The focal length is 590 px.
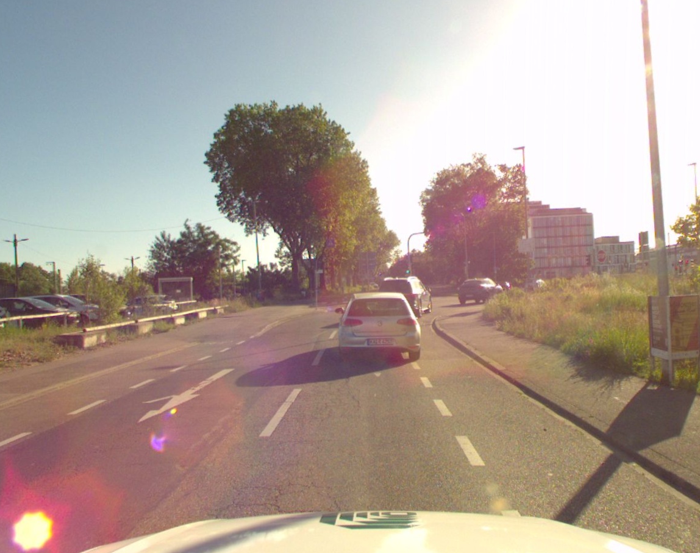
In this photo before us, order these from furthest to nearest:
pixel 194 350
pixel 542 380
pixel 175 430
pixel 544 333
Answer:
1. pixel 194 350
2. pixel 544 333
3. pixel 542 380
4. pixel 175 430

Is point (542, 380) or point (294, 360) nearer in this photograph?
point (542, 380)

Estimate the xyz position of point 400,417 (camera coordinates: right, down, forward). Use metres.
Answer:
(0.60, 1.63, 6.87)

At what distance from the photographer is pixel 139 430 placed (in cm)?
677

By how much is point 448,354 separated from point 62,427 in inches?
329

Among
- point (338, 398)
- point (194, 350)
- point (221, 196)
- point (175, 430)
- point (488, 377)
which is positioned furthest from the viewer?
point (221, 196)

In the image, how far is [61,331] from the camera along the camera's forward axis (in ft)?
61.1

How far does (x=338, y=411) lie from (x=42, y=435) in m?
3.44

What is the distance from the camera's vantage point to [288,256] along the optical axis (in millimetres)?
73240

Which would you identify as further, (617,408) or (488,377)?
(488,377)

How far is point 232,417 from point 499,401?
3510 millimetres

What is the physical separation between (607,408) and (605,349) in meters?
3.26

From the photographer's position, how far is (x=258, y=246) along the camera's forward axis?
165ft

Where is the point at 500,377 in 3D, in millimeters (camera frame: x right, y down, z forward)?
(2594, 1712, 10060)

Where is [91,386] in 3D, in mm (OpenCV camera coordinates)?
(-4695, 1980, 10808)

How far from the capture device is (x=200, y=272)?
47.0 metres

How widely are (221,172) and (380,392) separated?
6873 cm

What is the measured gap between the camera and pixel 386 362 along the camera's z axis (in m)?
12.1

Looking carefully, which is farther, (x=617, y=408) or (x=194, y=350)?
(x=194, y=350)

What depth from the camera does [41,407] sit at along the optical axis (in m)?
8.92

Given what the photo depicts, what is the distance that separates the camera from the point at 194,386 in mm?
9974

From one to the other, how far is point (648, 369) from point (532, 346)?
456 cm

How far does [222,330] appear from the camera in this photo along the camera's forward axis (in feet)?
75.9
